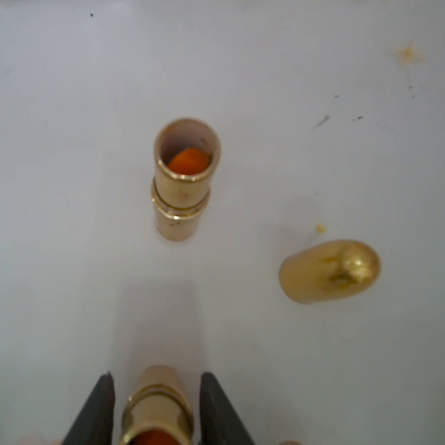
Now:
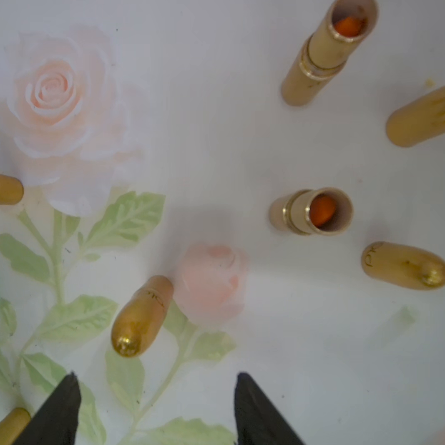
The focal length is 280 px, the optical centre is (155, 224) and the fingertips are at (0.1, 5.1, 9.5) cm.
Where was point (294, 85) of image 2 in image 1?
[160, 220]
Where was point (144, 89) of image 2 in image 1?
out of view
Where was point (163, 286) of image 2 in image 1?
out of view
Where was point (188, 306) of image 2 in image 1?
out of view
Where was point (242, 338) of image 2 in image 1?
out of view
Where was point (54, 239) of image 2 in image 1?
out of view
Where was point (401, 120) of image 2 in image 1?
[292, 274]
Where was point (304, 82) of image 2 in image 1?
[165, 219]
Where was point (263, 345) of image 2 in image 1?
out of view
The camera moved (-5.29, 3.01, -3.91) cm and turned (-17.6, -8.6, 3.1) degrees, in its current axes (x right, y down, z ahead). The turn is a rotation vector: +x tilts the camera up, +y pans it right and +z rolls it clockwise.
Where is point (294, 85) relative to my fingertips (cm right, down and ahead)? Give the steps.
In image 1: (160, 220)
Lens distortion: small
Without the rotation = (160, 220) rotated by (17.6, 8.6, -3.1) degrees = (202, 128)
Disparity in x = 202 - 294 = -92 px
Pixels from centre = 202 - 155 = 47 px
Depth = (focal length · move right - pixels from centre · move ahead) / disparity = (280 · (-5.29) - 47 · (-3.91)) / (-92) = (-1481.2 - (-183.77)) / (-92) = -1297.43 / (-92) = 14.1 cm
Right of the camera ≈ 7.0 cm
Down from the camera ≈ -6.6 cm
Offset = (right, down, depth) - fingertips = (7.0, -6.6, 14.1) - (0.1, 5.1, 9.5) = (6.9, -11.7, 4.6) cm
Between the fingers? no
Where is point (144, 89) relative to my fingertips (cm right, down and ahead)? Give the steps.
In image 1: out of view, so can't triangulate
Estimated depth ≈ 17.2 cm
Right of the camera ≈ -0.7 cm
Down from the camera ≈ -7.8 cm
Offset = (right, down, depth) - fingertips = (-0.7, -7.8, 17.2) - (0.1, 5.1, 9.5) = (-0.8, -12.9, 7.7) cm
Between the fingers? no
